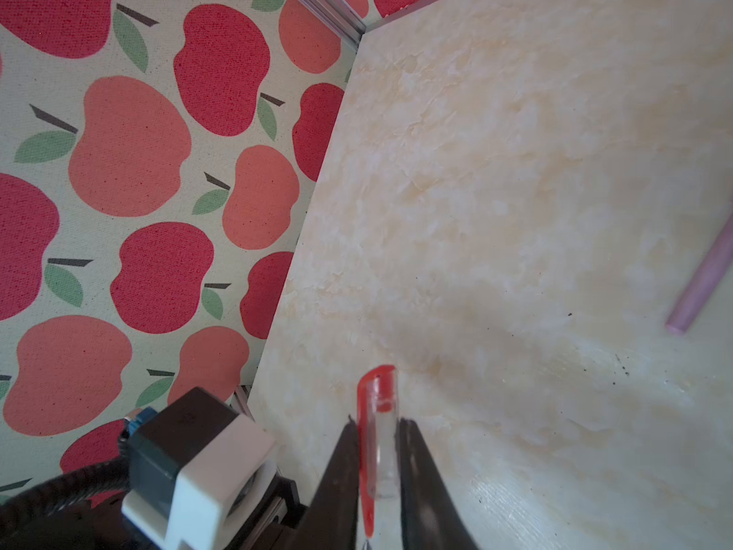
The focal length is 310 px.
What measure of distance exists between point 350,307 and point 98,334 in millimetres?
408

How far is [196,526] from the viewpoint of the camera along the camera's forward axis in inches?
4.42

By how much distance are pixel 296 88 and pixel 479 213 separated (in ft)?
1.51

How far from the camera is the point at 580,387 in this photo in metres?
0.23

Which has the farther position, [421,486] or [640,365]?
[640,365]

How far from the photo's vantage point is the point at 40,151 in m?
0.41

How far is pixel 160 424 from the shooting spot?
0.403 ft

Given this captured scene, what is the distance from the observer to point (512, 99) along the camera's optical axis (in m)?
0.31

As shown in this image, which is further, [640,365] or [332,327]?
[332,327]

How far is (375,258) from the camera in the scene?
1.401 feet

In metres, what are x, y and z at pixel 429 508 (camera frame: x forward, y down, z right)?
(0.063, 0.044, 0.013)

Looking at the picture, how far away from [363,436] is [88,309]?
0.58 m

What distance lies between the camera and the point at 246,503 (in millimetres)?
129

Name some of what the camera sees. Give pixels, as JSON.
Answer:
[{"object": "red-and-clear plastic pen cap", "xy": [380, 404]}]

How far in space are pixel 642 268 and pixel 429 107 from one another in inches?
11.75

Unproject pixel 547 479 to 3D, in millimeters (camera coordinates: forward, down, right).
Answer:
(236, 146, 139)

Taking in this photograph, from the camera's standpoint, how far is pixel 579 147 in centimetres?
25.6

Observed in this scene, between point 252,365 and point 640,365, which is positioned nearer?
point 640,365
